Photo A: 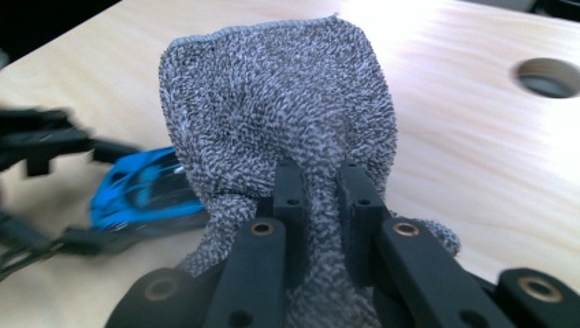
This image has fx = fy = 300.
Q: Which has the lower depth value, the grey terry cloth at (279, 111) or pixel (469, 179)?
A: The grey terry cloth at (279, 111).
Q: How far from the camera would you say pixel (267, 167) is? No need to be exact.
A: About 0.11 metres.
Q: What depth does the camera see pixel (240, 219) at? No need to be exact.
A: About 0.09 metres.
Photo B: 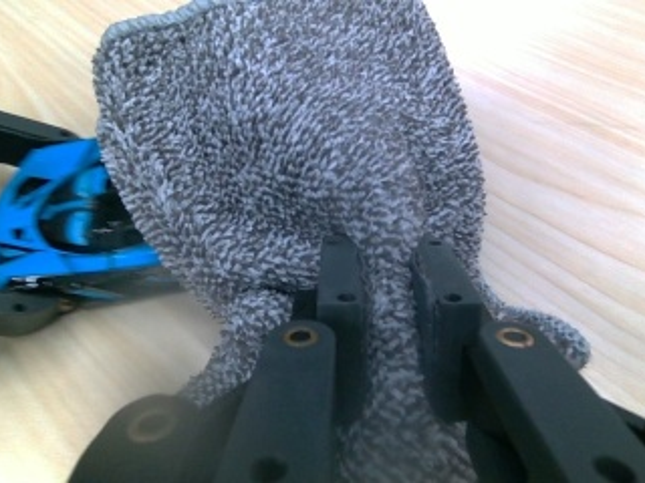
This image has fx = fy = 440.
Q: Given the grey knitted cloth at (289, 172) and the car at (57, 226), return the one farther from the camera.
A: The car.
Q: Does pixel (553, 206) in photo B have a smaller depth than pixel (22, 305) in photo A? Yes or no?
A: Yes.
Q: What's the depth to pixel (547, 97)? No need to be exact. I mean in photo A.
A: About 0.23 metres.
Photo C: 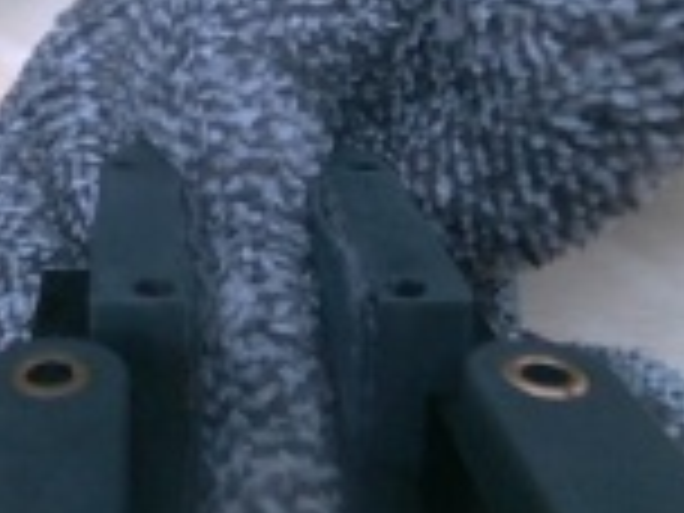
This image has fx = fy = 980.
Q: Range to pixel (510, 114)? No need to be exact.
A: About 0.10 metres.
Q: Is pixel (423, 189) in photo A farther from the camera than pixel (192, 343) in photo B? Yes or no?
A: Yes.
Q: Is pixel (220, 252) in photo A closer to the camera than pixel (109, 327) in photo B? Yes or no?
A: Yes.
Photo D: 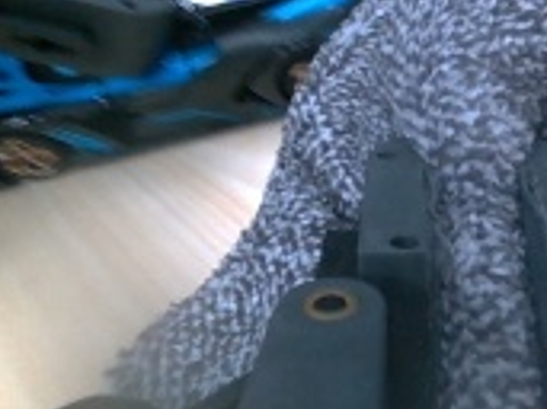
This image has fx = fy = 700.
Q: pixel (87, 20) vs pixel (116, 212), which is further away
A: Pixel (116, 212).
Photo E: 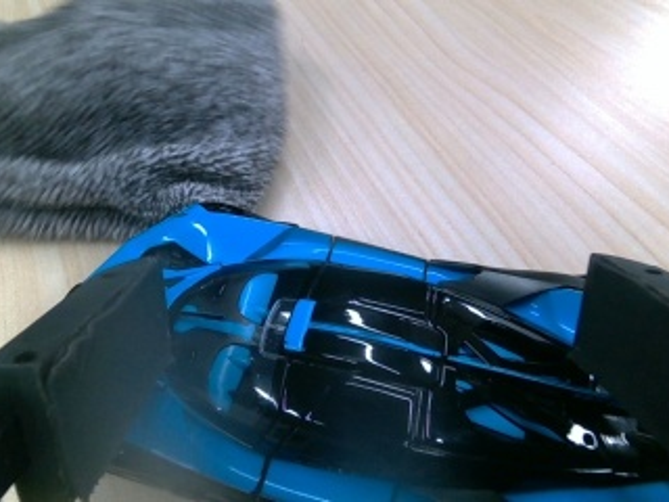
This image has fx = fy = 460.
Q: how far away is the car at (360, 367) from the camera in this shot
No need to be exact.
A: About 0.09 metres.
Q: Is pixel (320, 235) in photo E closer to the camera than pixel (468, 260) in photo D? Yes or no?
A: No.
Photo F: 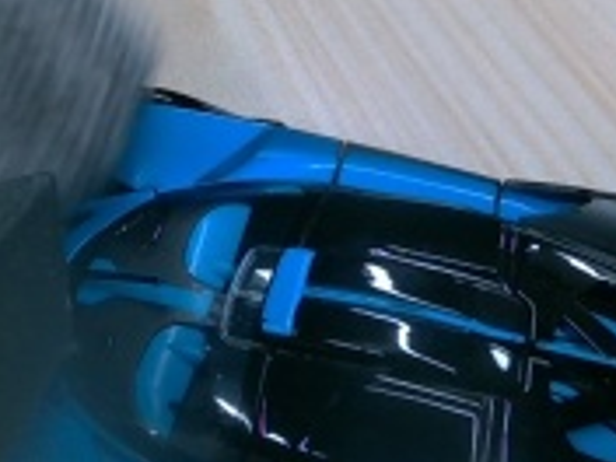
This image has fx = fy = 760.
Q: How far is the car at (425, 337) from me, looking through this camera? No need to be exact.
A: About 0.09 metres.
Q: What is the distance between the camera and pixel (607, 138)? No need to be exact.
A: About 0.15 metres.
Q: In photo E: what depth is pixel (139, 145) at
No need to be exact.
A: About 0.14 metres.
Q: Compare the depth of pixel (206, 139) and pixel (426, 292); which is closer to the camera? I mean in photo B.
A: Pixel (426, 292).
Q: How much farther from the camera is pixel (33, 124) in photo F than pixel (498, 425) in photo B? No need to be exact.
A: 0.05 metres.
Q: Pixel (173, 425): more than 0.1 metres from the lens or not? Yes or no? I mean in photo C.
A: No.
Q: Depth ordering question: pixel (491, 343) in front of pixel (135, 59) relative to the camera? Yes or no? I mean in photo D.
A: Yes.
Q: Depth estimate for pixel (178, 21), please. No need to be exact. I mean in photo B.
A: About 0.12 metres.
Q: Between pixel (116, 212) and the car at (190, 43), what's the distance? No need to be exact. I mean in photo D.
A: About 0.05 metres.
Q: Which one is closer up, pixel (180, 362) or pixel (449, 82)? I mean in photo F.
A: Pixel (180, 362).
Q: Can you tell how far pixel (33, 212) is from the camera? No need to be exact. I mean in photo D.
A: About 0.22 metres.
